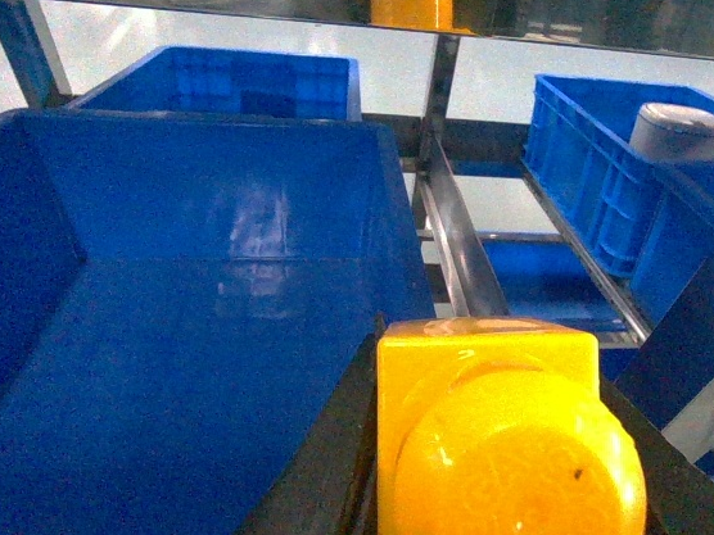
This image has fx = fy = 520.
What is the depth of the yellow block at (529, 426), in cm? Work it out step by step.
Physical span ≈ 3.0 cm
Edges: (378, 426), (622, 426)
Apparent span = 622 - 378 = 244 px
Depth = focal length × physical span / apparent span = 520 × 3.0 / 244 = 6.4 cm
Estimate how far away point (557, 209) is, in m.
0.86
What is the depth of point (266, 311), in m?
0.54
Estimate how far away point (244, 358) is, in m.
0.49
